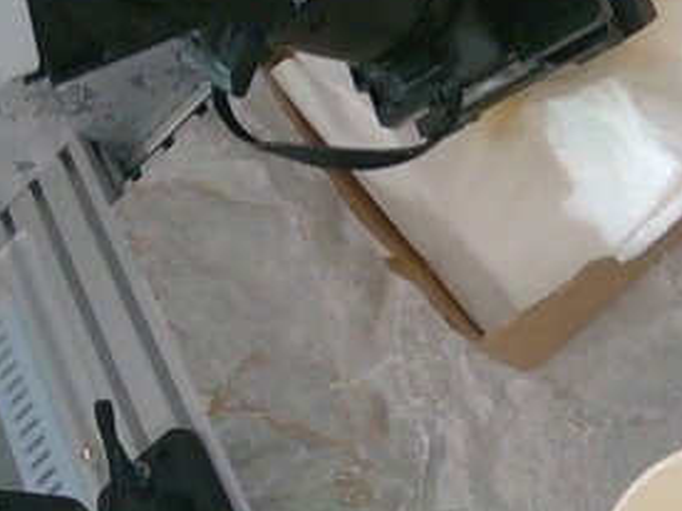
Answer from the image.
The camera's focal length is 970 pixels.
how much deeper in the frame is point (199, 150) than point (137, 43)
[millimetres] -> 333
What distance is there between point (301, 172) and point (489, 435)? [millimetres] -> 176
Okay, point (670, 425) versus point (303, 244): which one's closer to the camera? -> point (670, 425)
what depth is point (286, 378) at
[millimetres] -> 484
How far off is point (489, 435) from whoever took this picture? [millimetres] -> 417
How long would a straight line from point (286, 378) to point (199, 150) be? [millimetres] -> 151
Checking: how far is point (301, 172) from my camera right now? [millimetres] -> 512
